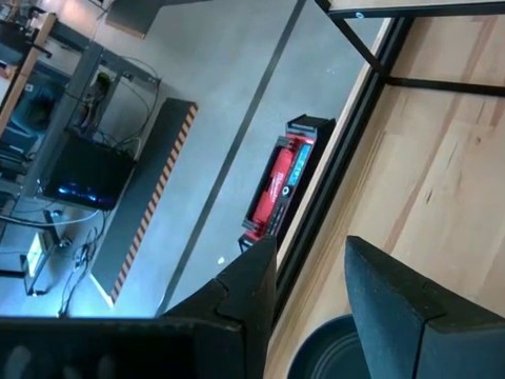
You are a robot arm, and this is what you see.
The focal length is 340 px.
[request] Give the lateral move that would center the gripper on the black plate at column 328, row 357.
[reply] right: 3.7 centimetres
[request] In the gripper's frame, what's the up/down move from the current aim to the black plate at column 328, row 357?
[reply] down: 23.0 centimetres
[request] Along the gripper's pointing direction, would the black plate at column 328, row 357 lie beyond a 8.4 centimetres advance? (yes/no)
[reply] yes
